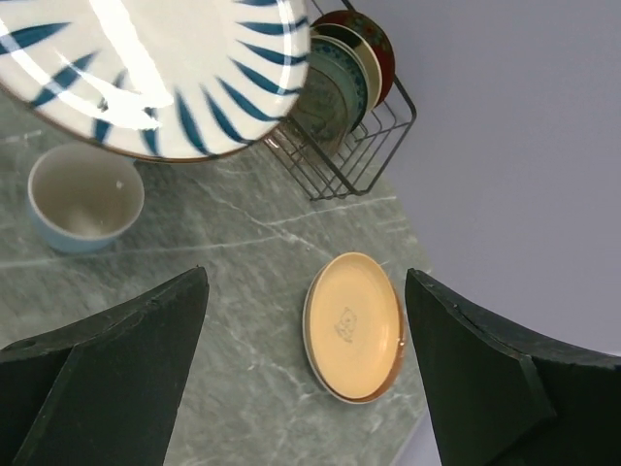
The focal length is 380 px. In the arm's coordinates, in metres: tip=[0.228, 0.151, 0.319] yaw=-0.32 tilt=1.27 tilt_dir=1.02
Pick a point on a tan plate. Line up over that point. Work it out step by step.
Tan plate: at (352, 308)
Going straight down, the gripper lands at: (126, 325)
Error right in the image ≈ 0.301 m
Error up in the image ≈ 0.041 m
Image right, in the arm's axes = (cos(yaw), sin(yaw)) = (cos(-0.32), sin(-0.32)) = (0.949, -0.315)
Image up, in the arm's axes = (-sin(yaw), cos(yaw)) = (0.315, 0.949)
Move = error right × image right + error up × image up = 0.301 × (0.949, -0.315) + 0.041 × (0.315, 0.949) = (0.299, -0.056) m
New position = tip + move = (0.228, 0.151) + (0.299, -0.056) = (0.527, 0.095) m
Length of the move = √(0.299² + (-0.056)²) = 0.304 m
Already lined up (within 0.02 m)? 0.304 ≥ 0.02, so no
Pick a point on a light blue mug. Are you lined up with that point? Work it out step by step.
Light blue mug: at (84, 188)
Going straight down, the gripper lands at: (126, 325)
Error right in the image ≈ -0.065 m
Error up in the image ≈ 0.116 m
Image right, in the arm's axes = (cos(yaw), sin(yaw)) = (cos(-0.32), sin(-0.32)) = (0.949, -0.315)
Image up, in the arm's axes = (-sin(yaw), cos(yaw)) = (0.315, 0.949)
Move = error right × image right + error up × image up = -0.065 × (0.949, -0.315) + 0.116 × (0.315, 0.949) = (-0.025, 0.131) m
New position = tip + move = (0.228, 0.151) + (-0.025, 0.131) = (0.203, 0.282) m
Length of the move = √((-0.025)² + 0.131²) = 0.133 m
Lined up (within 0.02 m)? 0.133 ≥ 0.02, so no
